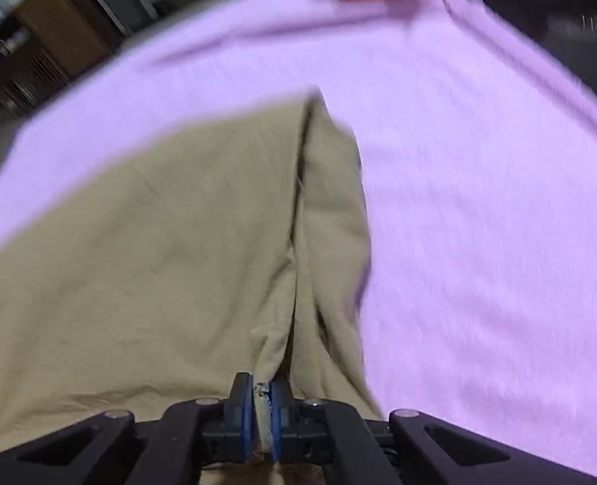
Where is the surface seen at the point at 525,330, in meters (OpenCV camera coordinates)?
(0.095, 0.034, 0.154)

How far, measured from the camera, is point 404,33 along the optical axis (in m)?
0.316

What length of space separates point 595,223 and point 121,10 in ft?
8.271

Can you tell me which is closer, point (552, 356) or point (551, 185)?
point (552, 356)

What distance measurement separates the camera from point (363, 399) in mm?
145

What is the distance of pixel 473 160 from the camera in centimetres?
21.8

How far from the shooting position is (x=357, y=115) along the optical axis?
276 millimetres

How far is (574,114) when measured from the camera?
20.9 cm

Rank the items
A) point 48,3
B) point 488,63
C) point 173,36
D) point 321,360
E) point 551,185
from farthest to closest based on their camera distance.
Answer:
point 48,3
point 173,36
point 488,63
point 551,185
point 321,360

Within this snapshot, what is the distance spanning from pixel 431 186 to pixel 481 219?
0.116ft

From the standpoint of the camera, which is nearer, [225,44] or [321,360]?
[321,360]

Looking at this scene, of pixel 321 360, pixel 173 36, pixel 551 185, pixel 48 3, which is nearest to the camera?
pixel 321 360

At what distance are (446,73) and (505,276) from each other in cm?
16.8

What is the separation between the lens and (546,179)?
0.632ft

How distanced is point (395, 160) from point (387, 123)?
0.036m

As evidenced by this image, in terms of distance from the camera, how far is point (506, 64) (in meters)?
0.254

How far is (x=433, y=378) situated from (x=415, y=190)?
10.5cm

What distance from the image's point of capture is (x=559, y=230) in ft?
0.571

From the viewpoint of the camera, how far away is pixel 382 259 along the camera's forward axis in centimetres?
20.2

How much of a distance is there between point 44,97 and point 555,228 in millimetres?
2737

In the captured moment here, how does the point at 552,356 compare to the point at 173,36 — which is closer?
the point at 552,356

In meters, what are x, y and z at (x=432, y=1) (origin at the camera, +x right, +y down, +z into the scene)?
(0.123, -0.218, 0.319)

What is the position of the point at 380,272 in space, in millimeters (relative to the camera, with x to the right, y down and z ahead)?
(39, 14, 199)
